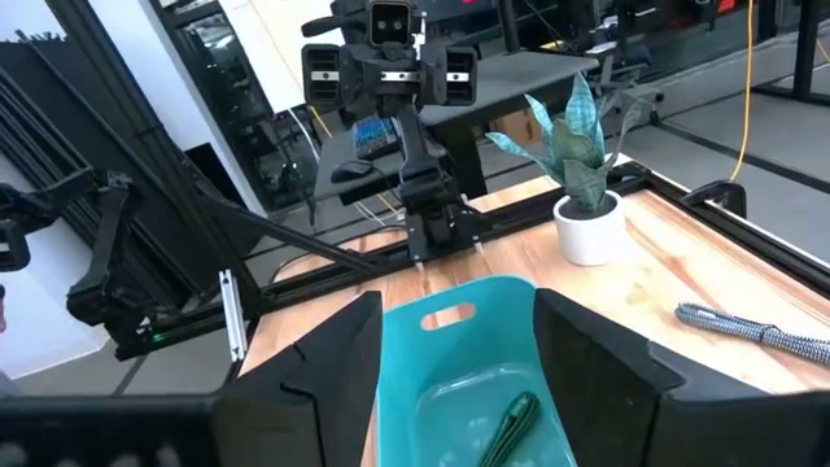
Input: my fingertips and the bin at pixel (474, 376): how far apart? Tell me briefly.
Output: The bin at pixel (474, 376) sits 15.9 inches from the gripper's fingertips.
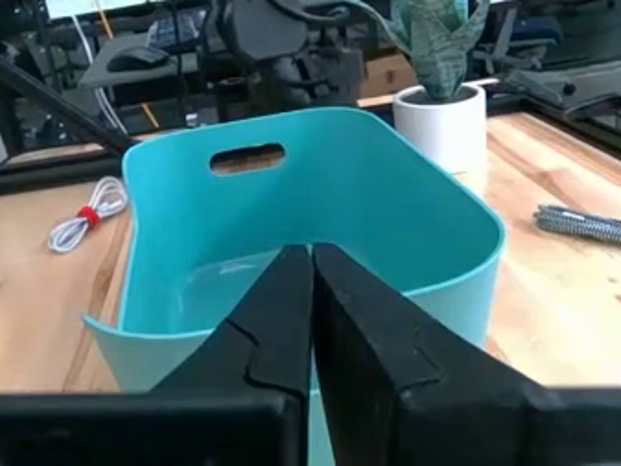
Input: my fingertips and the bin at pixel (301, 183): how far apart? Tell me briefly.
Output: The bin at pixel (301, 183) sits 14.2 inches from the gripper's fingertips.
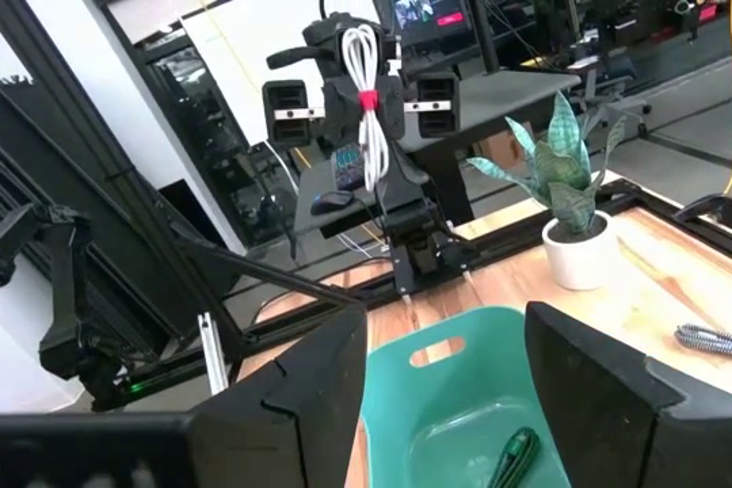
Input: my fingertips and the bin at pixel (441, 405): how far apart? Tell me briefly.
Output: The bin at pixel (441, 405) sits 15.8 inches from the gripper's fingertips.
